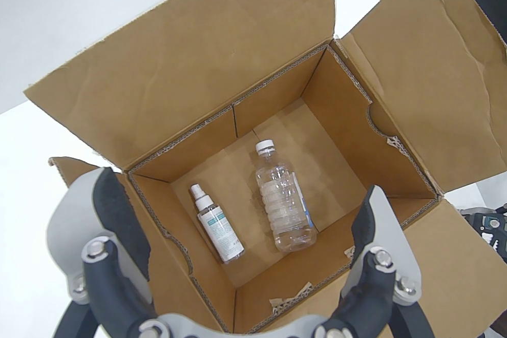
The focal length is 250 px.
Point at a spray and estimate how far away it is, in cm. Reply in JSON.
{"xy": [216, 223], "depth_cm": 39.0}
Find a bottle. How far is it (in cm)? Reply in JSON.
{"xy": [283, 204], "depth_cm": 38.7}
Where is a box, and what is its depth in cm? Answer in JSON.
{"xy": [278, 83], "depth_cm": 31.6}
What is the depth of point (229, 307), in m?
0.32
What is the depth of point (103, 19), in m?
1.11
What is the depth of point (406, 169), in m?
0.30
